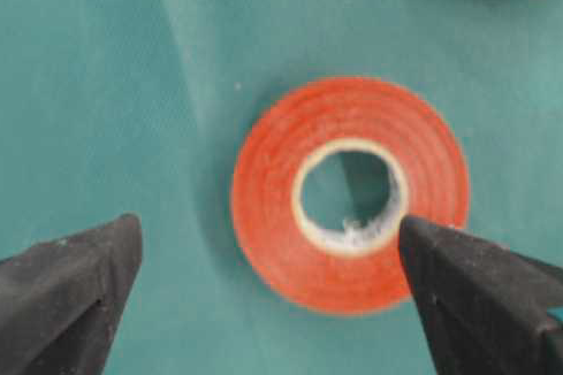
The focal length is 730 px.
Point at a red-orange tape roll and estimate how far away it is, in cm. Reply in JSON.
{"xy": [325, 270], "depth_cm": 22.9}
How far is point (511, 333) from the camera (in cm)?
10.4
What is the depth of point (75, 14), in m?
0.236
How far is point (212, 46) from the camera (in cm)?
23.8
